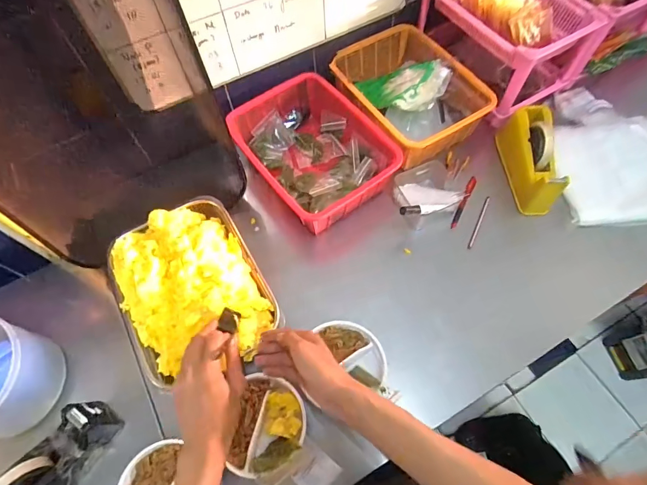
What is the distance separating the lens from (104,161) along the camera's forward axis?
0.74 m

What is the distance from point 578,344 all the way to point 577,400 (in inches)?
8.85

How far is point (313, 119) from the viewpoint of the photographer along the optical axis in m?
0.84

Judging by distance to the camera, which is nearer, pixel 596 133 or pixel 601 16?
pixel 601 16

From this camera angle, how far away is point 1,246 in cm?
68.7

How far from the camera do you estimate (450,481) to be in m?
0.37

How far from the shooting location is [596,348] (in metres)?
1.40

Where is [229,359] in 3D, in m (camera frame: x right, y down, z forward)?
(-0.117, 0.145, 0.476)

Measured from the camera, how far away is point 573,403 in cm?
145.3

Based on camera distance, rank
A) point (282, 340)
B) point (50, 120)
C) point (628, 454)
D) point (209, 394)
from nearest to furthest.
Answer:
point (209, 394)
point (282, 340)
point (50, 120)
point (628, 454)

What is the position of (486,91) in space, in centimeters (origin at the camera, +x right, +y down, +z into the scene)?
(31.4, -29.0, 73.7)

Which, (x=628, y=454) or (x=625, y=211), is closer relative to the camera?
(x=625, y=211)

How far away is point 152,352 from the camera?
0.58 meters

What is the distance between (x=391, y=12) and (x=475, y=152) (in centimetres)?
35.7

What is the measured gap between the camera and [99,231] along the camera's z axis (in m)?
0.78

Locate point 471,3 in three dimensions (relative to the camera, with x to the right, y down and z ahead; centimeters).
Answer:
(28.5, -46.1, 73.8)

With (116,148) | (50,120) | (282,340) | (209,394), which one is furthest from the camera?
(116,148)

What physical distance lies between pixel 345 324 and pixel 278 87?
1.644 feet

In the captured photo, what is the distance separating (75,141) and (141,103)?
0.15 meters

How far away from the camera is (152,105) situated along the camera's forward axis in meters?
0.69

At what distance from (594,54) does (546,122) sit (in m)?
0.23

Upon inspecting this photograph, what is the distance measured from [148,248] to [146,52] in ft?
1.05

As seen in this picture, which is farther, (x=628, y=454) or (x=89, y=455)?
(x=628, y=454)
